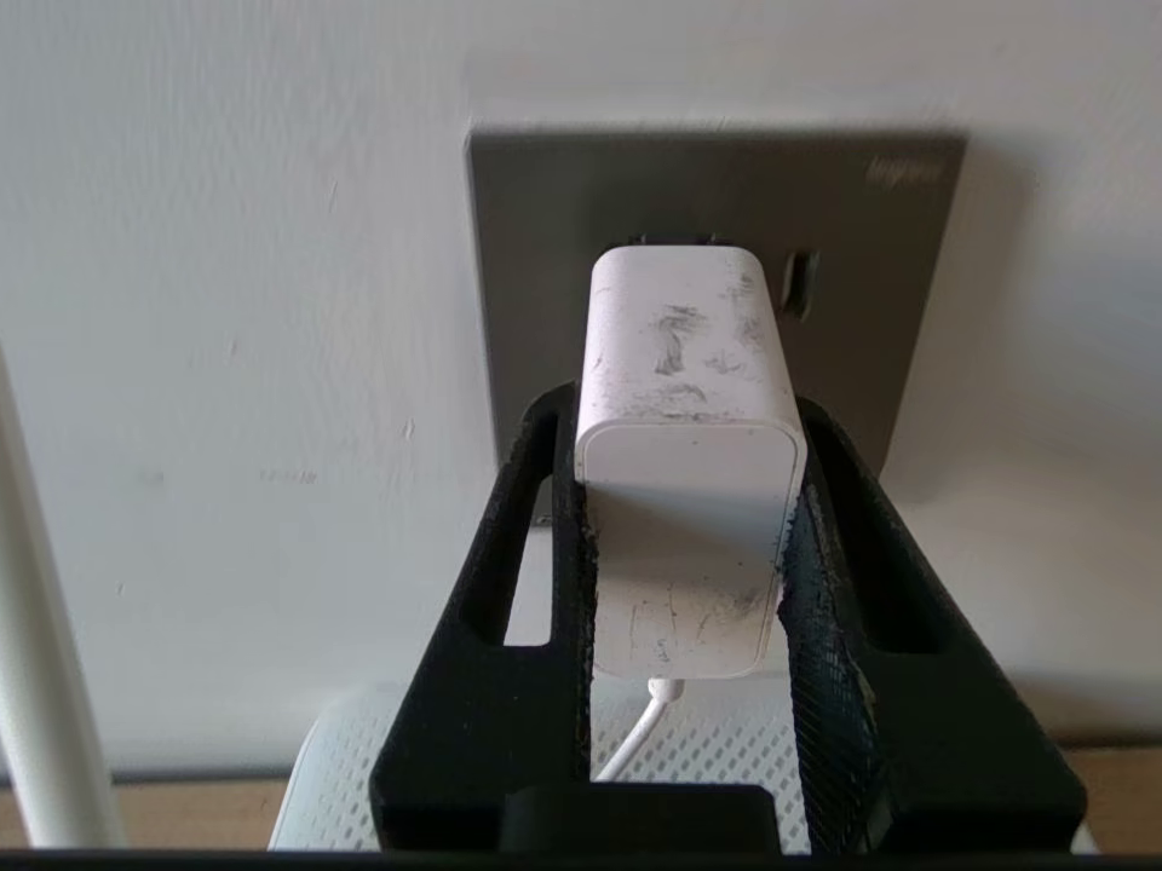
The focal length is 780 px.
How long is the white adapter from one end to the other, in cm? The overall length of the white adapter works out to 7.4 cm.
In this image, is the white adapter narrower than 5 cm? Yes.
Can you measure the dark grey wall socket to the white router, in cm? Measured in 3D, the distance from the dark grey wall socket to the white router is 19.0 cm.
